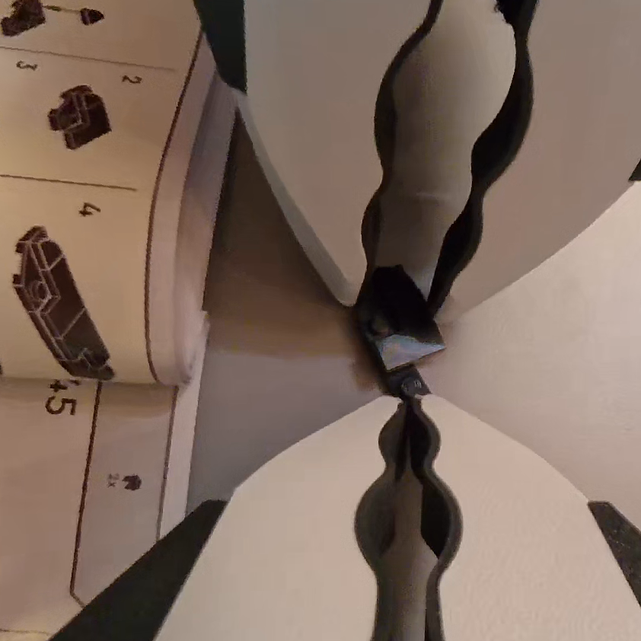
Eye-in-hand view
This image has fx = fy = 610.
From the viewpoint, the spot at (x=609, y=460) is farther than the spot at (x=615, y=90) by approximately 4 cm.
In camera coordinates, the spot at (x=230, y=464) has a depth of 14 cm.
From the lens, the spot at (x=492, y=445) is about 10 cm away.
